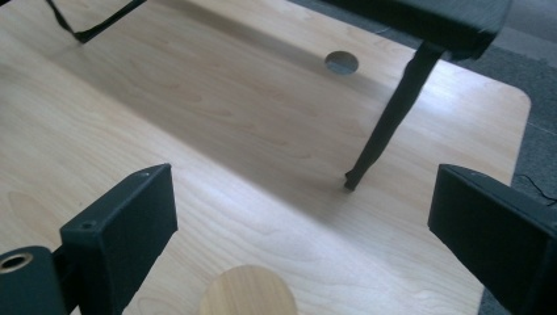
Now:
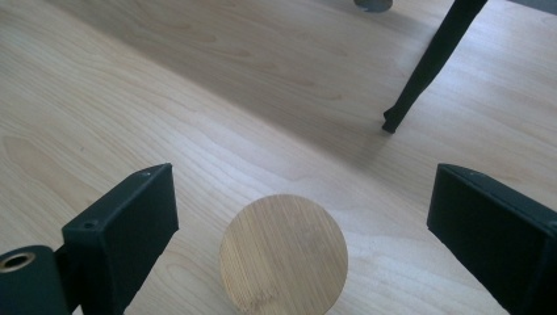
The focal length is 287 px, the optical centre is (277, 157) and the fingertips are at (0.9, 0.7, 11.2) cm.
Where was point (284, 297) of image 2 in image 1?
out of view
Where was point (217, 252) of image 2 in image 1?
[197, 301]
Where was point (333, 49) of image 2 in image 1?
[304, 109]
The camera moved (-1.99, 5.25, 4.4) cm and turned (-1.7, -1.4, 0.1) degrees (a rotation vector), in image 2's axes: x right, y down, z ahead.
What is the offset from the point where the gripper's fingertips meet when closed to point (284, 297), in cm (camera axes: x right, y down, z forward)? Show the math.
Same point in image 1: out of view, so can't triangulate
Depth ≈ 14.8 cm
Right of the camera = (x - centre x) · depth / focal length = (284 - 277) · 14.8 / 287 = 0.4 cm
Down from the camera = (y - centre y) · depth / focal length = (297 - 157) · 14.8 / 287 = 7.2 cm
Offset = (right, down, depth) - fingertips = (0.4, 7.2, 14.8) - (0.9, 0.7, 11.2) = (-0.5, 6.5, 3.6) cm
Between the fingers? no
